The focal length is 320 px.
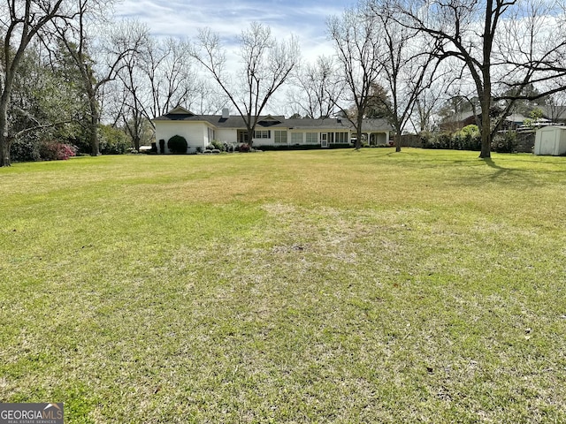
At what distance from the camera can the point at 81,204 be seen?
6781 millimetres

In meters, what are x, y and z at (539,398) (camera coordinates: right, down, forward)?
(1.42, 1.03, 1.79)

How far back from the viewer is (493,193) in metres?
7.86

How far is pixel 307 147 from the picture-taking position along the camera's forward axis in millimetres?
44906

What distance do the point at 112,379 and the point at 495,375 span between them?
231 cm

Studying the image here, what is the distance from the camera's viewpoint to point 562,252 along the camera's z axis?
389cm

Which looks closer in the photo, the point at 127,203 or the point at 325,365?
the point at 325,365

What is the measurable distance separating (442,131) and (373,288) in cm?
4668

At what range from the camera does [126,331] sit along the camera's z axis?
7.95 ft

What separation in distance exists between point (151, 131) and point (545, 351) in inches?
2661

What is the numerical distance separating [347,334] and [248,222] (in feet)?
10.9

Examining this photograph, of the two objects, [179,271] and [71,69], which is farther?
[71,69]

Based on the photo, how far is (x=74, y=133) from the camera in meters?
22.9

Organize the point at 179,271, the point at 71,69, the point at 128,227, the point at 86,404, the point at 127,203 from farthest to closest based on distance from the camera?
the point at 71,69
the point at 127,203
the point at 128,227
the point at 179,271
the point at 86,404

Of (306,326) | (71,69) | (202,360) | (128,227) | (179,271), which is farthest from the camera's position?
(71,69)

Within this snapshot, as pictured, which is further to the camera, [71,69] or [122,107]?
[122,107]

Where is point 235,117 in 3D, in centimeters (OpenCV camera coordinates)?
(-666, -1326, 4572)

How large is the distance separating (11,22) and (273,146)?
30751 mm

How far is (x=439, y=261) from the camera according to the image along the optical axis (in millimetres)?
3713

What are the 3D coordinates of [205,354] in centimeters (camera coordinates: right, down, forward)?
(-52, 96, 217)

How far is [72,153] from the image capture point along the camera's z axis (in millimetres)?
24812

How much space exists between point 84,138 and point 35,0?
46.7 ft

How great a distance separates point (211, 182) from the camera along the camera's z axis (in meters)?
10.4
